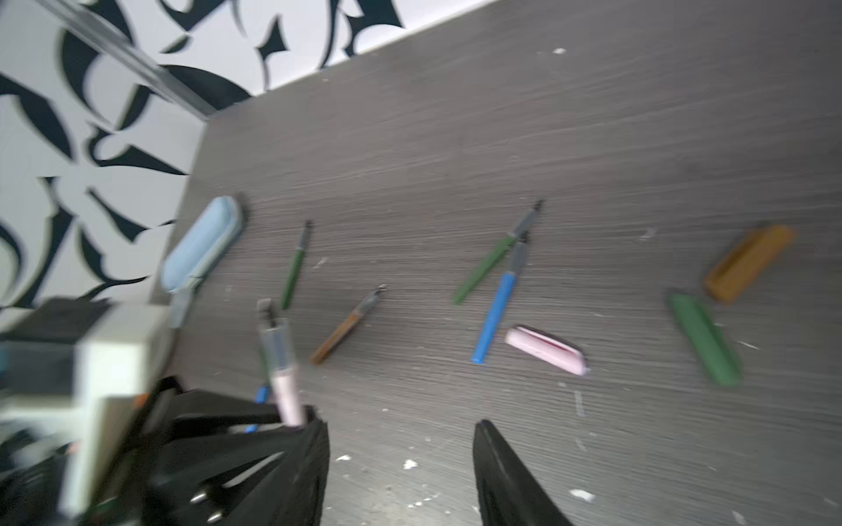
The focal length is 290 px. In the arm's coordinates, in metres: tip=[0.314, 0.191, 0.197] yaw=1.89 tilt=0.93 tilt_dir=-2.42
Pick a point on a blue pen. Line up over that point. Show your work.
Blue pen: at (494, 314)
Spot straight below the gripper: (512, 405)
Gap right in the image ≈ -0.006 m
Gap up in the image ≈ 0.071 m
Image right, in the arm's axes = (cos(yaw), sin(yaw)) = (cos(1.89), sin(1.89)) = (-0.314, 0.949)
Image up, in the arm's axes = (-sin(yaw), cos(yaw)) = (-0.949, -0.314)
Move = gap right * image right + gap up * image up = -0.006 * (-0.314, 0.949) + 0.071 * (-0.949, -0.314) = (-0.065, -0.028) m
New position = tip + move = (0.314, 0.191) + (-0.065, -0.028) = (0.249, 0.163) m
Length of the move = sqrt((-0.065)^2 + (-0.028)^2) = 0.071 m
Lined up to begin with (within 0.02 m)? 0.071 >= 0.02, so no
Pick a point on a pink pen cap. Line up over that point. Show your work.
Pink pen cap: at (545, 350)
Spot straight below the gripper: (512, 405)
Gap right in the image ≈ 0.032 m
Gap up in the image ≈ 0.041 m
Image right, in the arm's axes = (cos(yaw), sin(yaw)) = (cos(1.89), sin(1.89)) = (-0.314, 0.949)
Image up, in the arm's axes = (-sin(yaw), cos(yaw)) = (-0.949, -0.314)
Move = gap right * image right + gap up * image up = 0.032 * (-0.314, 0.949) + 0.041 * (-0.949, -0.314) = (-0.049, 0.017) m
New position = tip + move = (0.314, 0.191) + (-0.049, 0.017) = (0.265, 0.208) m
Length of the move = sqrt((-0.049)^2 + 0.017^2) = 0.052 m
Lined up to begin with (within 0.02 m)? 0.052 >= 0.02, so no
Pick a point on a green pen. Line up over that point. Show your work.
Green pen: at (483, 268)
Spot straight below the gripper: (512, 405)
Gap right in the image ≈ -0.012 m
Gap up in the image ≈ 0.116 m
Image right, in the arm's axes = (cos(yaw), sin(yaw)) = (cos(1.89), sin(1.89)) = (-0.314, 0.949)
Image up, in the arm's axes = (-sin(yaw), cos(yaw)) = (-0.949, -0.314)
Move = gap right * image right + gap up * image up = -0.012 * (-0.314, 0.949) + 0.116 * (-0.949, -0.314) = (-0.106, -0.048) m
New position = tip + move = (0.314, 0.191) + (-0.106, -0.048) = (0.208, 0.143) m
Length of the move = sqrt((-0.106)^2 + (-0.048)^2) = 0.116 m
Lined up to begin with (within 0.02 m)? 0.116 >= 0.02, so no
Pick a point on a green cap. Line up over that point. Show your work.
Green cap: at (703, 339)
Spot straight below the gripper: (512, 405)
Gap right in the image ≈ 0.131 m
Gap up in the image ≈ 0.042 m
Image right, in the arm's axes = (cos(yaw), sin(yaw)) = (cos(1.89), sin(1.89)) = (-0.314, 0.949)
Image up, in the arm's axes = (-sin(yaw), cos(yaw)) = (-0.949, -0.314)
Move = gap right * image right + gap up * image up = 0.131 * (-0.314, 0.949) + 0.042 * (-0.949, -0.314) = (-0.081, 0.111) m
New position = tip + move = (0.314, 0.191) + (-0.081, 0.111) = (0.233, 0.302) m
Length of the move = sqrt((-0.081)^2 + 0.111^2) = 0.137 m
Lined up to begin with (within 0.02 m)? 0.137 >= 0.02, so no
